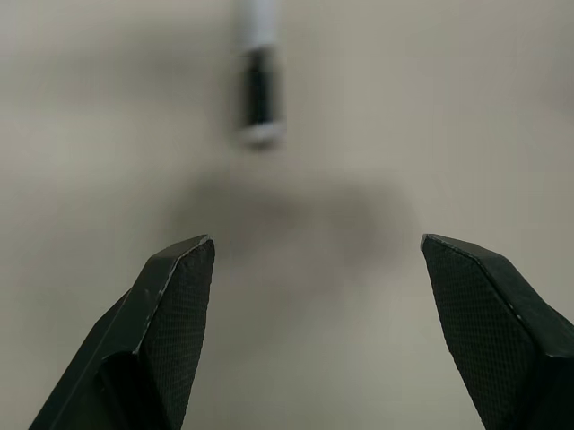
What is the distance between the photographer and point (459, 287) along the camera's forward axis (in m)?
0.082

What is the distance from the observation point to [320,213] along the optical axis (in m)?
0.138

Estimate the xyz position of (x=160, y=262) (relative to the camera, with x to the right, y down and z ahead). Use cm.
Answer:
(-2.7, 1.0, 7.5)

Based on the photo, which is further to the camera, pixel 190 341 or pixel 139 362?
pixel 190 341

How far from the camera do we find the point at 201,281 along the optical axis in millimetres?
91

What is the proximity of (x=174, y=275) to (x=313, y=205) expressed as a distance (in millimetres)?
76

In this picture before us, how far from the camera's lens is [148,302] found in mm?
65

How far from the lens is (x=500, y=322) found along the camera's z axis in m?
0.066

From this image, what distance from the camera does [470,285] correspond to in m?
0.077

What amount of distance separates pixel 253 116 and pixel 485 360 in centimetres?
11.1

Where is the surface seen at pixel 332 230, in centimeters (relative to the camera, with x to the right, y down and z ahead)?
(1.7, 0.6, 13.6)

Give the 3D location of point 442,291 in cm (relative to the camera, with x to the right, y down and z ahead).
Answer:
(4.0, 2.0, 9.2)

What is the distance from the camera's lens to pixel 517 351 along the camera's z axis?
0.203 feet

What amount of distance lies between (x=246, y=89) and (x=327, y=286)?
83 millimetres

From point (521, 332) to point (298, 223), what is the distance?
0.281 feet

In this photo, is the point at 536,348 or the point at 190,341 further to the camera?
the point at 190,341

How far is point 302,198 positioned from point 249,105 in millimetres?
42

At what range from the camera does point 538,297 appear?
66mm

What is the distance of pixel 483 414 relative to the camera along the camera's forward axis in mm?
72

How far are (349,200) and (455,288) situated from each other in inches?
2.44
